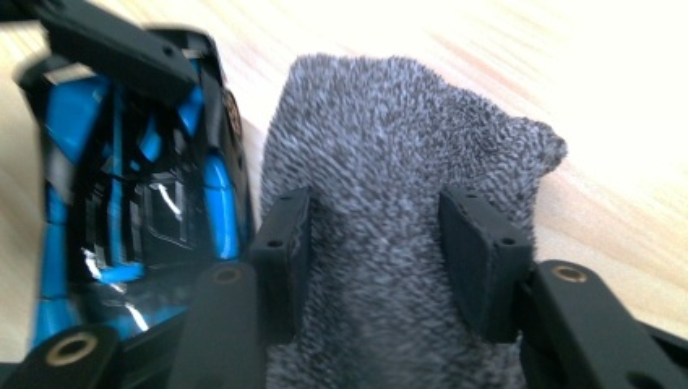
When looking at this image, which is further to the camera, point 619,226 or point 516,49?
point 516,49

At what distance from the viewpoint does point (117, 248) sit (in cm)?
10.1

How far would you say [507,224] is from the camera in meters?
0.079

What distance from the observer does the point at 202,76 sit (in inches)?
4.98

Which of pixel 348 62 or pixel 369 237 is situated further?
pixel 348 62

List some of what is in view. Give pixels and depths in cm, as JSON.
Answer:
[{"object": "car", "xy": [122, 162], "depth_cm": 11.1}, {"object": "cloth", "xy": [390, 146], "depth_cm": 11.4}]

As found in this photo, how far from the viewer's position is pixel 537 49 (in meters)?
0.166

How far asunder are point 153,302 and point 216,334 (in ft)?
0.163

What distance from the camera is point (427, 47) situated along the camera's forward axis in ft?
0.546

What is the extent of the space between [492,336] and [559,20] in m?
0.168

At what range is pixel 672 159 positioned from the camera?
147mm

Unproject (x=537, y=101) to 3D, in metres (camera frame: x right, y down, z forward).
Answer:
(0.087, -0.041, 0.156)

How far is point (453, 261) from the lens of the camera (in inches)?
3.56

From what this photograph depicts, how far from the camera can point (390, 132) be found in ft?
0.383

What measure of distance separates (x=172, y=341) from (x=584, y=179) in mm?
157

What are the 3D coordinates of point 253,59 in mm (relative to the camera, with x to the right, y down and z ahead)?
(-42, -63, 165)

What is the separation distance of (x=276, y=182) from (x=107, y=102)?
68 mm
